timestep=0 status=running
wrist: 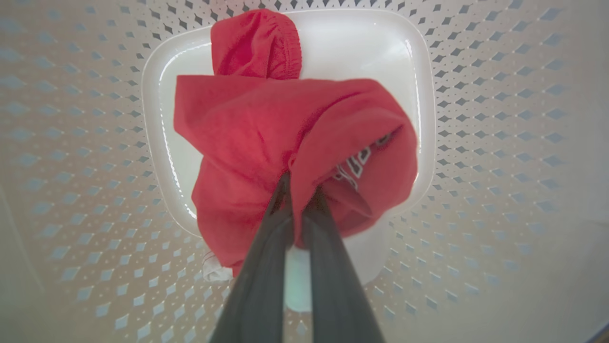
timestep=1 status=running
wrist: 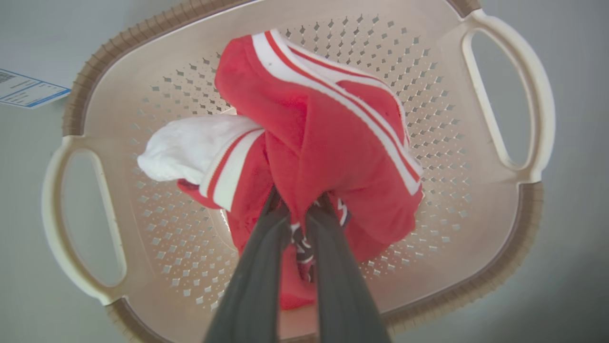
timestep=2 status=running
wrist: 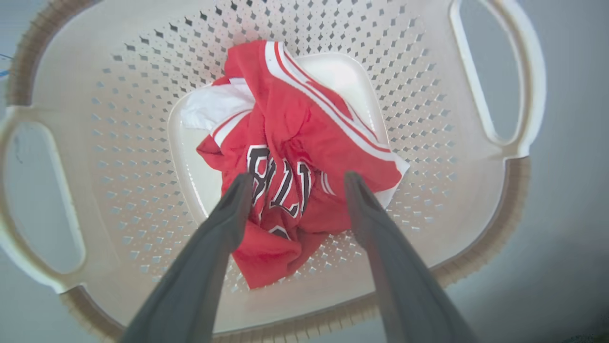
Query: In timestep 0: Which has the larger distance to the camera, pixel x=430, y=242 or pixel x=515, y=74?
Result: Looks like pixel x=430, y=242.
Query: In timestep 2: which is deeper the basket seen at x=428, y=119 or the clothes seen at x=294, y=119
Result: The basket is farther.
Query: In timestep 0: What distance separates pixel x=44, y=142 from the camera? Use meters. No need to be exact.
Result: 0.12 m, roughly.
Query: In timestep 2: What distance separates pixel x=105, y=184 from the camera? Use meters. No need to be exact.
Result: 0.19 m, roughly.
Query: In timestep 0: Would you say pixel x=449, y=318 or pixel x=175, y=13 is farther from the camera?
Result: Pixel x=175, y=13 sits farther back.
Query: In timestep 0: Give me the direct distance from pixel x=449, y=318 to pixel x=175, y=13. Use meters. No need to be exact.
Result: roughly 0.26 m
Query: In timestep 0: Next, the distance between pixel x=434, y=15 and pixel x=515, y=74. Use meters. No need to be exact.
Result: Just about 0.08 m.
